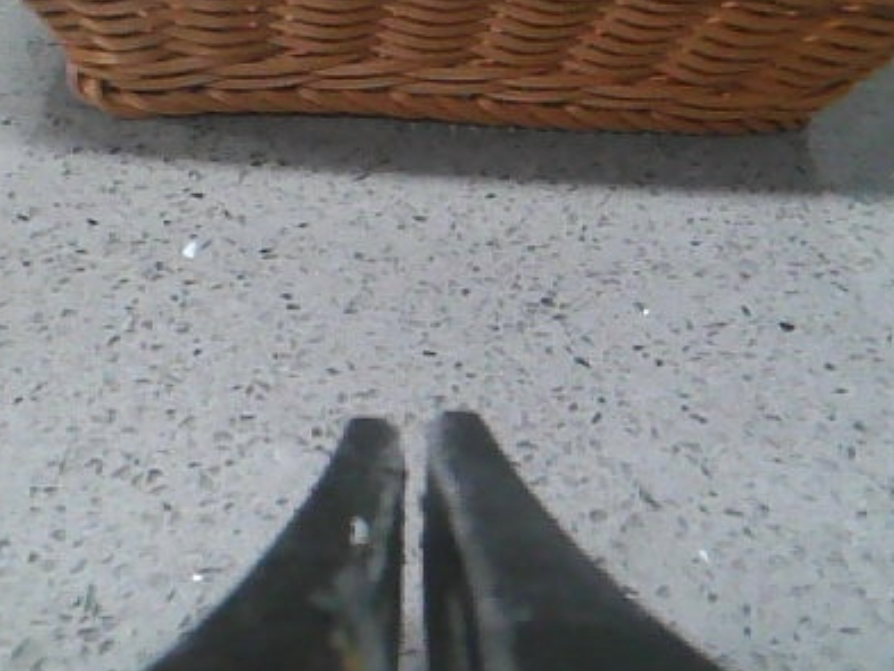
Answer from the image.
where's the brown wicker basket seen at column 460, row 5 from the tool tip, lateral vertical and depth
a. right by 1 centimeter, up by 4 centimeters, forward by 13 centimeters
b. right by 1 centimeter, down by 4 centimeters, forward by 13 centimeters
a
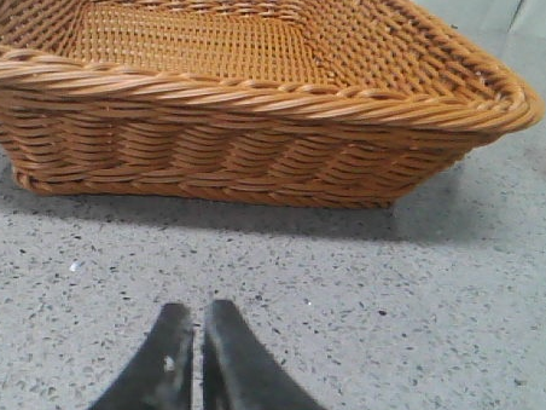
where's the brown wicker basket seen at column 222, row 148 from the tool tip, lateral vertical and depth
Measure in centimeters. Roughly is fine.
right by 1 centimeter, up by 1 centimeter, forward by 13 centimeters
